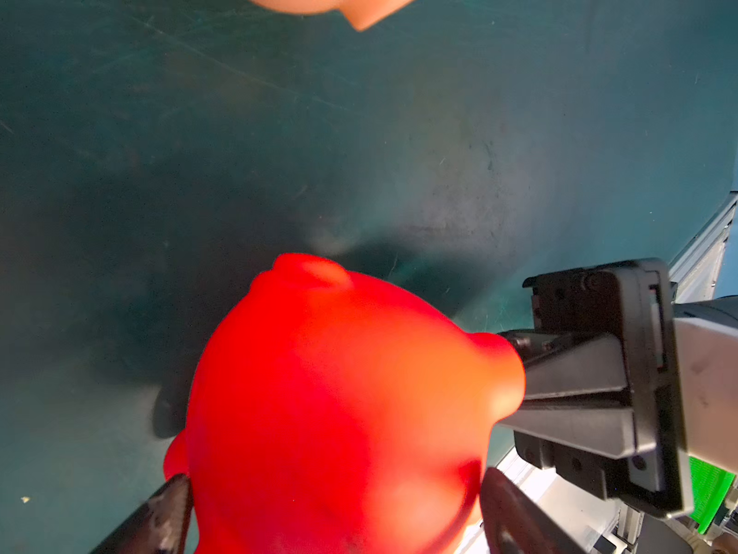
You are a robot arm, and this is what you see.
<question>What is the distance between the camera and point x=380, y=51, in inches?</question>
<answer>It's about 6in away.</answer>
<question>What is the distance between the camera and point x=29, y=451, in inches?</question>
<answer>It's about 4in away.</answer>
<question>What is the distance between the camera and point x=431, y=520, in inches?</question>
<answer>It's about 3in away.</answer>
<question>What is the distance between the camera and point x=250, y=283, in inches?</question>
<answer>It's about 5in away.</answer>
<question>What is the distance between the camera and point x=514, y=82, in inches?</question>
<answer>It's about 8in away.</answer>
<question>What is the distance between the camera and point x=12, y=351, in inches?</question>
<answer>It's about 4in away.</answer>
